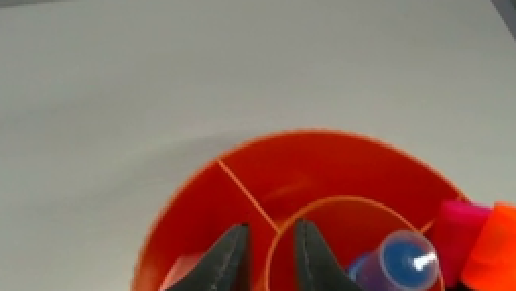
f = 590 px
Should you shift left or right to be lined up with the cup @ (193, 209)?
Left.

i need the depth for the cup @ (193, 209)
231 mm.

